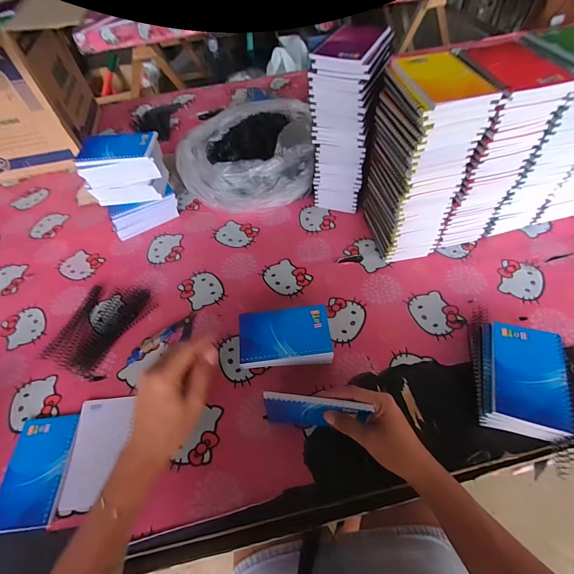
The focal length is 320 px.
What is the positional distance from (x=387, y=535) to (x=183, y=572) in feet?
2.972

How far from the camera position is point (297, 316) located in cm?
48.2

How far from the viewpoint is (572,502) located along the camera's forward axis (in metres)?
1.111

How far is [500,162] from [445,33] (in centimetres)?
233.5

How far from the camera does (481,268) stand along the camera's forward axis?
57.3cm

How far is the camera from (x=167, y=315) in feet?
1.841

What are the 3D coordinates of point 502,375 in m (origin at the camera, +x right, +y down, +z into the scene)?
(0.274, 0.113, 0.408)

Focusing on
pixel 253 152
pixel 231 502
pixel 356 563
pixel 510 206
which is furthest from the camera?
pixel 253 152

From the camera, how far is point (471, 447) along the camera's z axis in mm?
419

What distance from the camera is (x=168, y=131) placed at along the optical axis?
0.942 m

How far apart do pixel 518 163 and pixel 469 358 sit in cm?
30.3

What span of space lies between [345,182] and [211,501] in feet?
1.847

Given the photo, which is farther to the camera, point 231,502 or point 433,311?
point 433,311

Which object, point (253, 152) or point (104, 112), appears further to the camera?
point (104, 112)

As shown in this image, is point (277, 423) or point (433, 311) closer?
point (277, 423)

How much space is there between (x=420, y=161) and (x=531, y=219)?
33.7 cm

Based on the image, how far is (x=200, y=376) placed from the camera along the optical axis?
1.162ft

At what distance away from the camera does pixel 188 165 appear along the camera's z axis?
0.712 metres

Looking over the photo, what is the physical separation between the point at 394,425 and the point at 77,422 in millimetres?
438

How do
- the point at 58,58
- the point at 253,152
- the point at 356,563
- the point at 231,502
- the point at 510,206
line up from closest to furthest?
the point at 231,502, the point at 356,563, the point at 510,206, the point at 253,152, the point at 58,58

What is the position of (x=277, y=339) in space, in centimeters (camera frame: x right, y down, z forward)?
(-1.4, 7.6, 45.9)

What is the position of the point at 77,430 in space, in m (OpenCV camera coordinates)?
(-0.297, 0.204, 0.453)

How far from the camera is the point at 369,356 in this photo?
1.605 feet
